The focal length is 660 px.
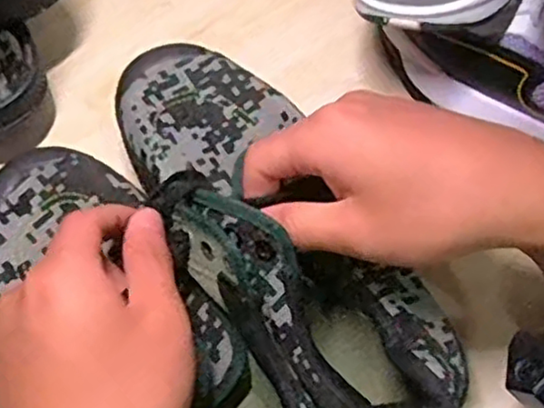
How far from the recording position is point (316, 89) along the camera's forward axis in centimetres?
41.4

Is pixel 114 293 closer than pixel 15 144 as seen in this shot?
Yes

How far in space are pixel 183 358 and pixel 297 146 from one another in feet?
0.313

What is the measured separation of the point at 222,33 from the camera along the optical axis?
43.4 cm

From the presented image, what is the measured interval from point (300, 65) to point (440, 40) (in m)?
0.089

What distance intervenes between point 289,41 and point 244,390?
0.231 metres

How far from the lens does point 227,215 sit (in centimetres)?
28.7

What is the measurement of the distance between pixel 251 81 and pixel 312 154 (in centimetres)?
11.7

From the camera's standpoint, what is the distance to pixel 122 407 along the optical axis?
23.0cm

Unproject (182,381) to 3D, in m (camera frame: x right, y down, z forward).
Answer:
(-0.033, 0.066, 0.246)

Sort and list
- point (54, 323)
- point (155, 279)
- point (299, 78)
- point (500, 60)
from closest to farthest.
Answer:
point (54, 323)
point (155, 279)
point (500, 60)
point (299, 78)

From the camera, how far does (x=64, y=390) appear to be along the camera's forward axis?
9.07 inches

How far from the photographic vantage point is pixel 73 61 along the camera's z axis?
43.7 centimetres

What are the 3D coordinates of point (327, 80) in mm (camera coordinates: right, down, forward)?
(35, -77, 420)

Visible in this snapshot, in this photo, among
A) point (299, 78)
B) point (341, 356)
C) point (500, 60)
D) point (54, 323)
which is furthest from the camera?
point (299, 78)

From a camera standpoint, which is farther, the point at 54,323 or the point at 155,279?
the point at 155,279

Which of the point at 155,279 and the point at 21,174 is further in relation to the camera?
the point at 21,174

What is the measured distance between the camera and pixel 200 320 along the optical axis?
313mm

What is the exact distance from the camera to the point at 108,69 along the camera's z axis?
0.434 metres

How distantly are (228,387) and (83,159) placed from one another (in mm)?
140

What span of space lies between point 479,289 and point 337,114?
0.147 m

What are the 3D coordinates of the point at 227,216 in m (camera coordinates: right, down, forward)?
(-0.019, 0.006, 0.287)

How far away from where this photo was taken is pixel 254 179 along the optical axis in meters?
0.294
